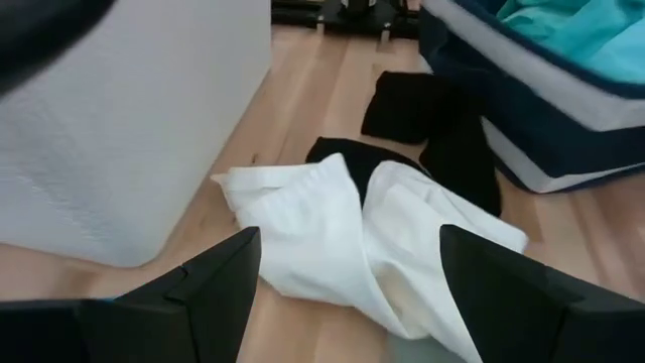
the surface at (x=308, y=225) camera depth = 22 cm
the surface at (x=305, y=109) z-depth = 40 cm
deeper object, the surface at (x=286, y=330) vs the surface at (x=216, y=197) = The surface at (x=216, y=197)
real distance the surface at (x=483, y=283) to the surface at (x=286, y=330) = 18 cm
